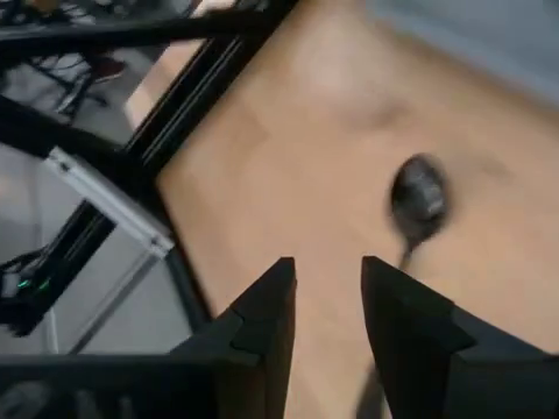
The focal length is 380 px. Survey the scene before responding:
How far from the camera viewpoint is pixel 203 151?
0.421 meters

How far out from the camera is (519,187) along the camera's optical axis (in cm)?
21.1

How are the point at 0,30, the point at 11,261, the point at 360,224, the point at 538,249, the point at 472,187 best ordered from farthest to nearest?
1. the point at 11,261
2. the point at 0,30
3. the point at 360,224
4. the point at 472,187
5. the point at 538,249

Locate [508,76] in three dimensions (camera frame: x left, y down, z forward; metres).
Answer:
(-0.137, -0.080, 0.217)

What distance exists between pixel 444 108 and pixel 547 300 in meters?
0.138

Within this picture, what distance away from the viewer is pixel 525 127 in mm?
218

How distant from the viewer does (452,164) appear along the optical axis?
0.240 m

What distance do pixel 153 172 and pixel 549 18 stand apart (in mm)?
406

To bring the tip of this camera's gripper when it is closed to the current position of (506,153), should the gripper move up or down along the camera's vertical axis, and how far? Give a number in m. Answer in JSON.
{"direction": "up", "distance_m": 0.052}

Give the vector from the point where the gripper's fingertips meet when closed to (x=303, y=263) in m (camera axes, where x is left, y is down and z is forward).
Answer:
(-0.002, 0.023, 0.182)

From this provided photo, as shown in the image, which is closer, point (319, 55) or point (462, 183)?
point (462, 183)

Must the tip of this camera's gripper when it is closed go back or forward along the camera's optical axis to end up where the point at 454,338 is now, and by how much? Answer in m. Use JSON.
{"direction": "back", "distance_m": 0.047}

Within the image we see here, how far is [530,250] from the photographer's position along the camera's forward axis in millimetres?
198

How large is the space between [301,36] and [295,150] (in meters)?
0.129

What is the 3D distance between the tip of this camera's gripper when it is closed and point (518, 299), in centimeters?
14.4

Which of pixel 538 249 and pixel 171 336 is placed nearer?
pixel 538 249

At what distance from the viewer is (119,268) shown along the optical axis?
45.4 centimetres

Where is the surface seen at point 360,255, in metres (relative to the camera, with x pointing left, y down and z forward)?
(-0.057, 0.032, 0.262)

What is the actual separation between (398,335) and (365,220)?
19.5 centimetres

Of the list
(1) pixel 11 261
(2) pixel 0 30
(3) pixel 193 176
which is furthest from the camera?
(1) pixel 11 261

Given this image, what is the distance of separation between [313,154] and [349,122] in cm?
3.9

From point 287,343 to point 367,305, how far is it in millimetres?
31

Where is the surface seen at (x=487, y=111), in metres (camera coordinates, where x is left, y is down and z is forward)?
(-0.134, -0.064, 0.236)

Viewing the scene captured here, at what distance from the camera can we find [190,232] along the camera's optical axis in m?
0.390

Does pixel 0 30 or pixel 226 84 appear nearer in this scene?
pixel 0 30

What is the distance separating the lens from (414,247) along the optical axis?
23.8 centimetres

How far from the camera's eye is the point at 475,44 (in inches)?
9.72
